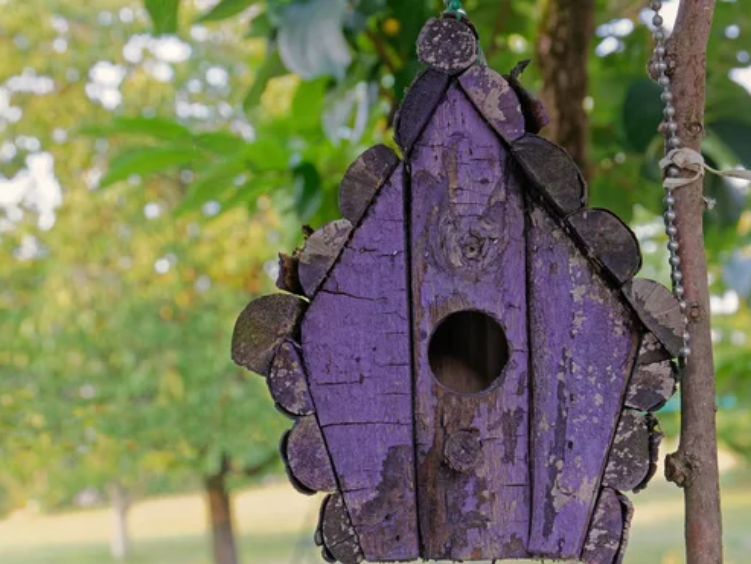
Quick one: depth of the dark knot in wood at [469, 238], in inches? Round it.
28 inches.

From where the camera stands, is the surface at [299, 470] or the surface at [625, 179] closer?
The surface at [299, 470].

The birdhouse entrance hole at [468, 352] is how far from the camera, in inches? Round it.
31 inches.

